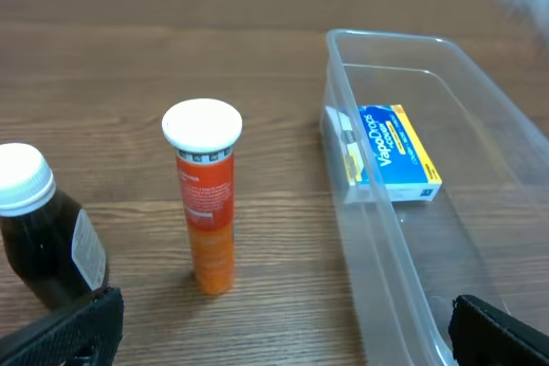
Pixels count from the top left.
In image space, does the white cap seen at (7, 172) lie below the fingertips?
no
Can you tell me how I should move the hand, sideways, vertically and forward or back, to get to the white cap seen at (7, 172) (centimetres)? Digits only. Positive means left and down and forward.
12.1, -1.2, 6.6
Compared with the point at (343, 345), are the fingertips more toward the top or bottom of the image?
top
